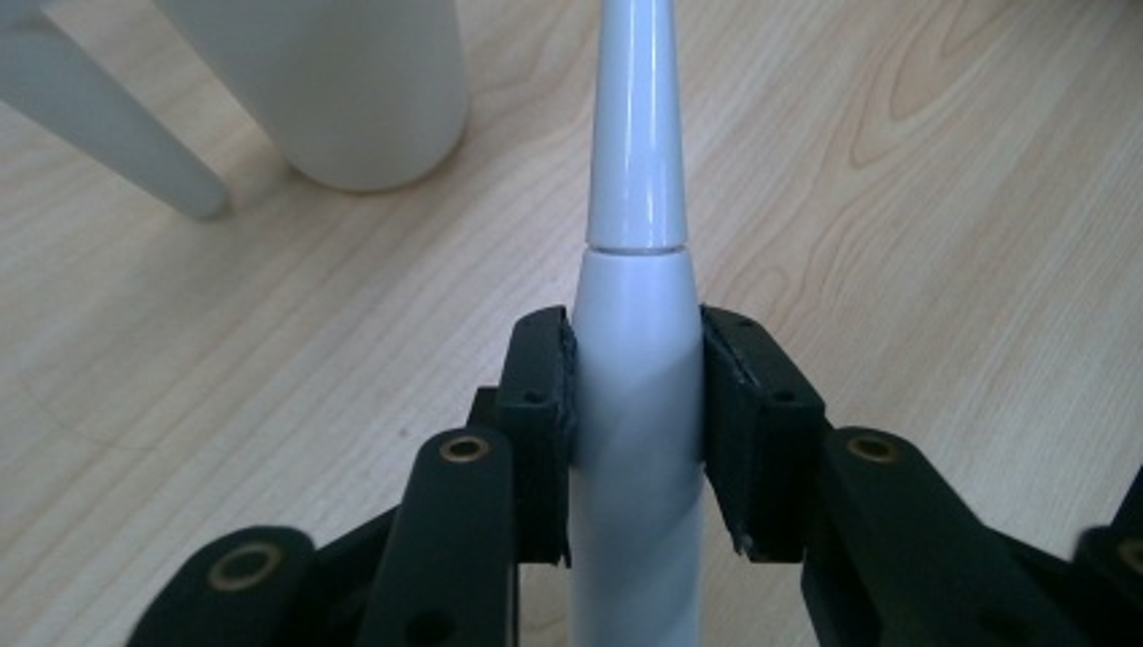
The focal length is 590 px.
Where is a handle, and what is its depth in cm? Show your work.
Location: (634, 219)
Endpoints: (572, 323), (699, 323)
Span in pixels = 699 - 572 = 127 px
True span: about 2.0 cm
Distance from the camera = focal length * true span / span in pixels = 590 * 2.0 / 127 = 9.3 cm
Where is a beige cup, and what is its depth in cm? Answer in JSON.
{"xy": [365, 93], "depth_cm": 15.8}
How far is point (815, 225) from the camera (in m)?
0.211
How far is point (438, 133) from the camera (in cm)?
19.3
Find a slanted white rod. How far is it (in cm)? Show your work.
Location: (109, 122)
Endpoints: (74, 144), (126, 89)
Span in pixels = sqrt((126 - 74)^2 + (144 - 89)^2) = 76 px
True span: about 1.9 cm
Distance from the camera = focal length * true span / span in pixels = 590 * 1.9 / 76 = 14.8 cm
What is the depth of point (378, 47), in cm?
14.7
